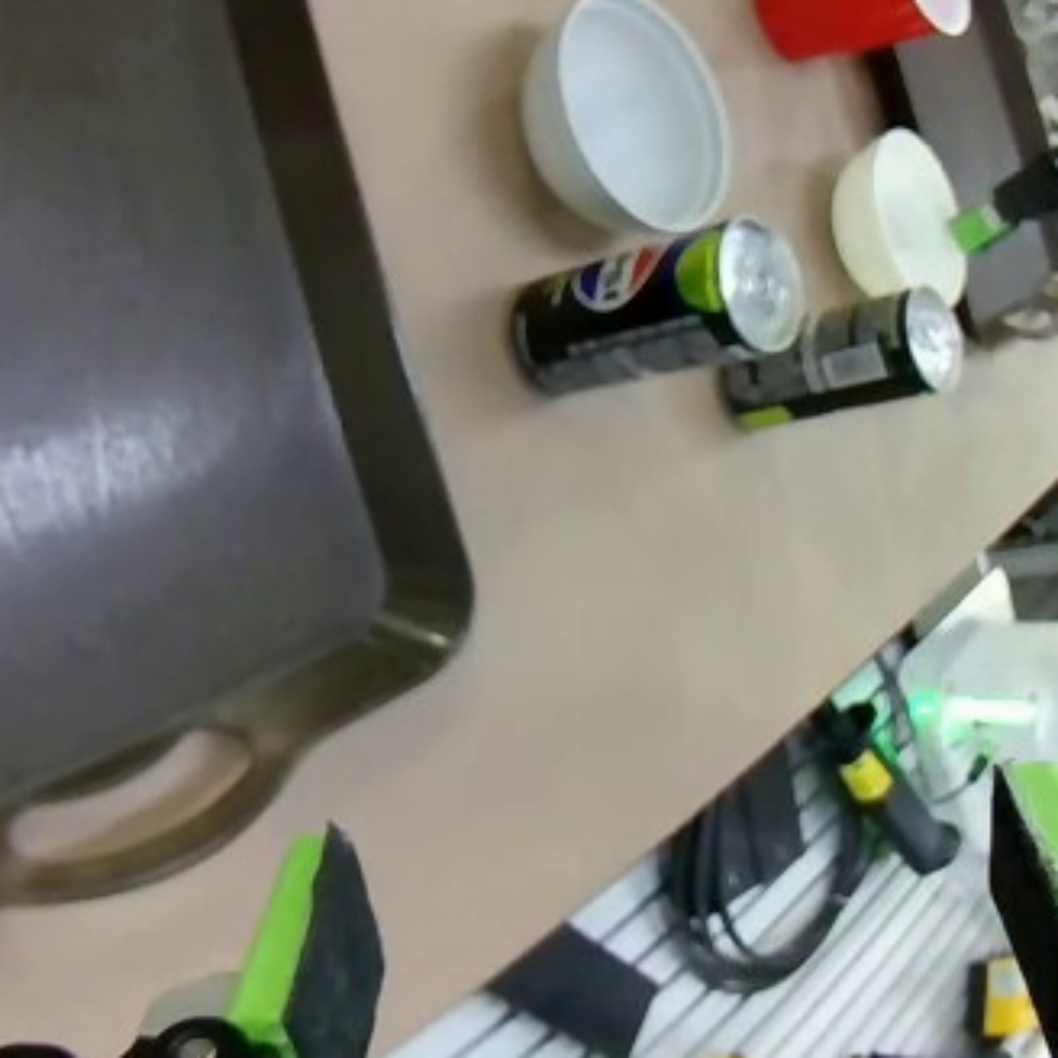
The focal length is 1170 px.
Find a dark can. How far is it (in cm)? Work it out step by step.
Location: (714, 295)
Endpoints: (644, 245), (669, 368)
Apparent size = √((669 − 644)² + (368 − 245)²) = 126 px
Real size ≈ 5.1 cm
Distance = focal length × real size / apparent size = 1170 × 5.1 / 126 = 47.4 cm
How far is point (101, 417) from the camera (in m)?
0.359
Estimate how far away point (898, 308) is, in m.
0.556
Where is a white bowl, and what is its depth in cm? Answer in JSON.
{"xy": [627, 140], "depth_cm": 56.9}
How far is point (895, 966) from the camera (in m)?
1.055
